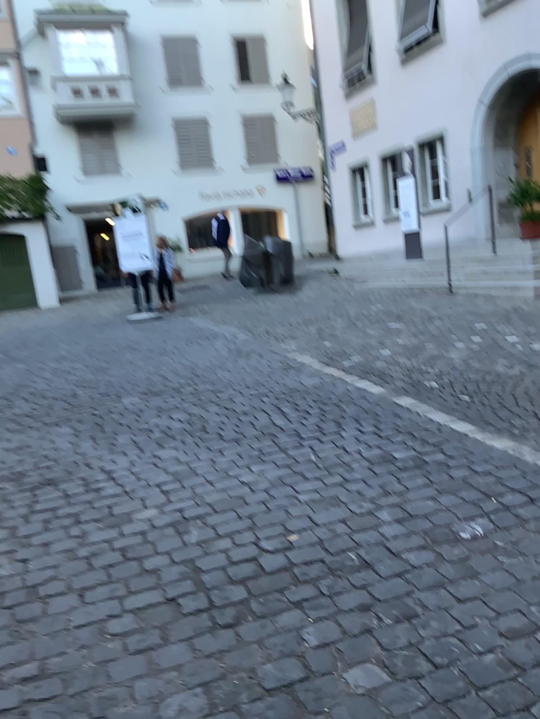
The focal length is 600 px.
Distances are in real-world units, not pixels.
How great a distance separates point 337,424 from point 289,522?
130cm

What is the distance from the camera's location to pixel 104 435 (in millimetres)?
4121

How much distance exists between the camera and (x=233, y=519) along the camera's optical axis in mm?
2775

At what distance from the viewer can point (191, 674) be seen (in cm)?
183

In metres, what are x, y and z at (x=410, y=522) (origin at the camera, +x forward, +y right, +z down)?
(2.62, 0.62, 0.75)

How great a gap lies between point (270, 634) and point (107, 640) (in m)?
0.55

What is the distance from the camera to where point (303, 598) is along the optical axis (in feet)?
7.07

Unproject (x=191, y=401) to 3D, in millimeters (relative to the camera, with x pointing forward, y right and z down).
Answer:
(4719, -611, 395)

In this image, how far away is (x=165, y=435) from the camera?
4.02 metres

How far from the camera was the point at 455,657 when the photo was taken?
180 cm

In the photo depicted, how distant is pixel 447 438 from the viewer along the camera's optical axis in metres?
3.52

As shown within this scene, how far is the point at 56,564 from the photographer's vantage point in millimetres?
2525

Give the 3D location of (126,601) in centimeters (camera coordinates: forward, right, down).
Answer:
(223, -53, 93)

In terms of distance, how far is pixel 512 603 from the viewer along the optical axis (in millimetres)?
2043

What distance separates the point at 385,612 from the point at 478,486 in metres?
1.08

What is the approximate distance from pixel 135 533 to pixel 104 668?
0.86m

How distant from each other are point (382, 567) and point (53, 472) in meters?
2.12

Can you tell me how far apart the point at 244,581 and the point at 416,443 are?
1559 mm
